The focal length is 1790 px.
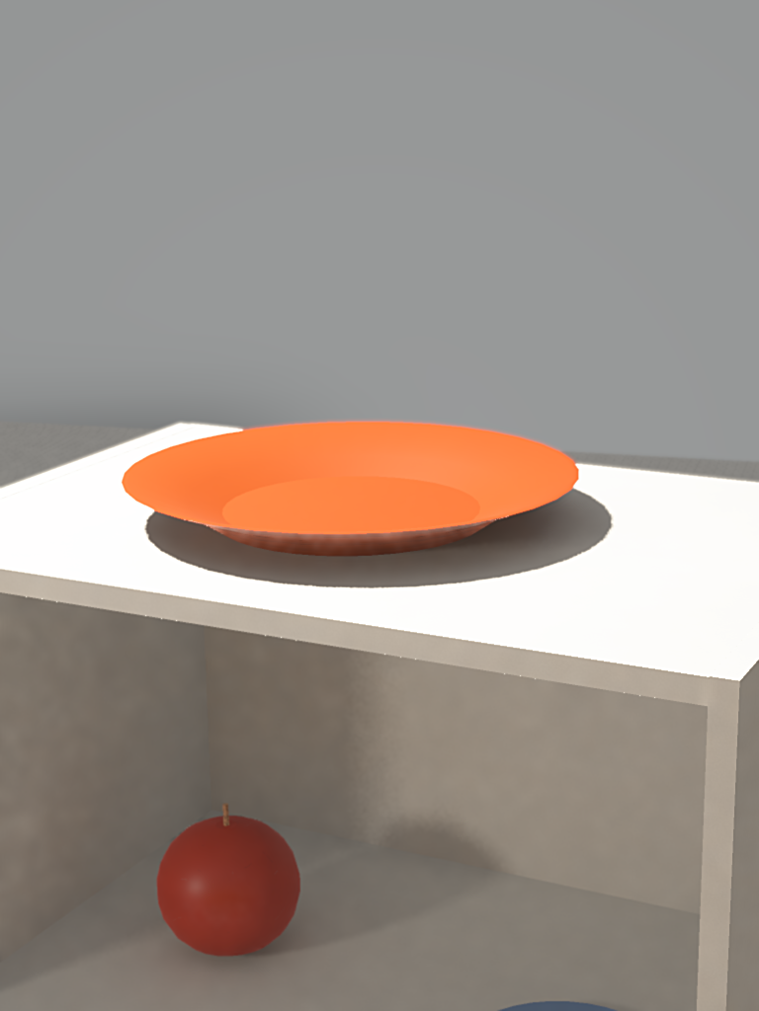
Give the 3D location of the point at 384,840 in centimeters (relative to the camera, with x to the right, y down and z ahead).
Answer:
(0.3, 17.5, 93.1)

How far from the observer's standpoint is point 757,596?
640mm

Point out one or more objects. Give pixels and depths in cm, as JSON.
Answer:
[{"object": "plate", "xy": [350, 484], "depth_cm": 78.8}]

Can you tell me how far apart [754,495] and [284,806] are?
1.065 feet

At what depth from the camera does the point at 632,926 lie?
33.35 inches

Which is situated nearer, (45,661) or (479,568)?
(479,568)

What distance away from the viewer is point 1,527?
2.435 ft

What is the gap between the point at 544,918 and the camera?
33.69 inches

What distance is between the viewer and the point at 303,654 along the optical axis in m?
0.926

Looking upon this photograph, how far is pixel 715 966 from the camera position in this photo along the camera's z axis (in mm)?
587

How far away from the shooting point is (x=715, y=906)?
58.2 centimetres

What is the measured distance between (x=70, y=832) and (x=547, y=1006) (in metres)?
0.246

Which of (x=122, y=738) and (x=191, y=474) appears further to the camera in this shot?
(x=122, y=738)

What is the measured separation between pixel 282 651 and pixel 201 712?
63 mm

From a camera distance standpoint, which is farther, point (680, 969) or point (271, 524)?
point (680, 969)

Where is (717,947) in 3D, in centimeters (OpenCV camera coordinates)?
(11.1, 14.5, 58.5)

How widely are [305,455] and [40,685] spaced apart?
0.537ft

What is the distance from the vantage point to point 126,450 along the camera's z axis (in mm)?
871
